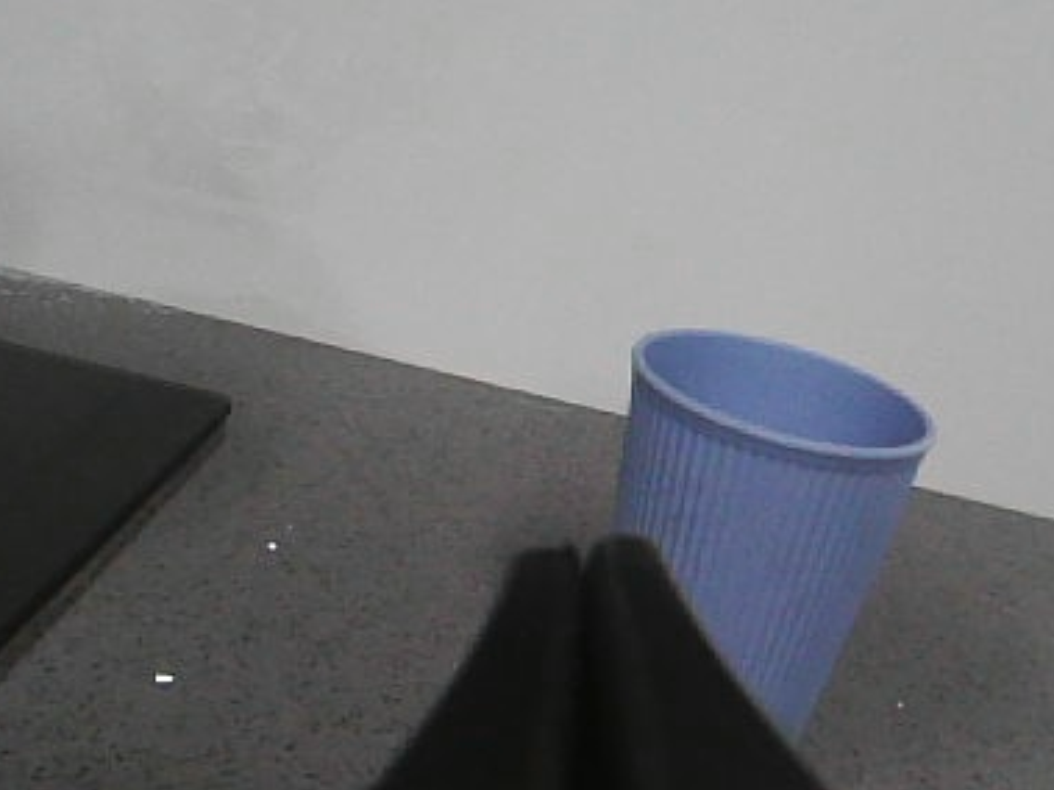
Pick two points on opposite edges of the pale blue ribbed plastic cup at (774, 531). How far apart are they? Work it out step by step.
Real span ≈ 7.3 cm
Edge pixels: (620, 467), (877, 574)
Apparent span = √((877 − 620)² + (574 − 467)²) = 278 px
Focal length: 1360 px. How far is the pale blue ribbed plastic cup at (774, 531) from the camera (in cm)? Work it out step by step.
Depth = focal length × real span / apparent span = 1360 × 7.3 / 278 = 35.7 cm
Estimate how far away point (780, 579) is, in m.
0.34
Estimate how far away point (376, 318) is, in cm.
61.3
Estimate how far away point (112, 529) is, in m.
0.42
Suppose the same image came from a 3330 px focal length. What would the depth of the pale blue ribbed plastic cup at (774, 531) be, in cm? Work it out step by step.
Depth = focal length × real span / apparent span = 3330 × 7.3 / 278 = 87.4 cm
